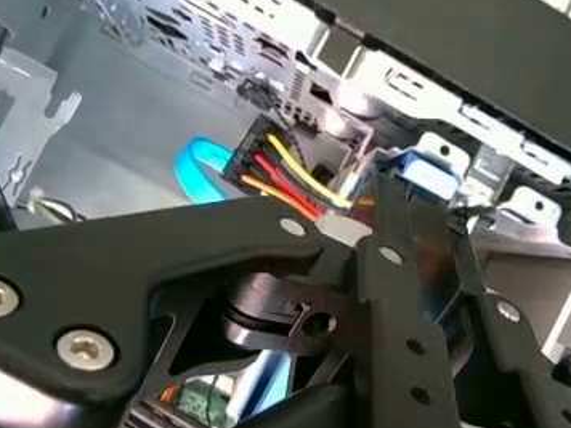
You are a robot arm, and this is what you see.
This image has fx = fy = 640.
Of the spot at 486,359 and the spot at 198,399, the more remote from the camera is the spot at 198,399.
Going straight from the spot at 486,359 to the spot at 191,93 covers 10.9 inches.
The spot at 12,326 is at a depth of 2.8 inches.
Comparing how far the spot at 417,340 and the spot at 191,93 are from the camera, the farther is the spot at 191,93.
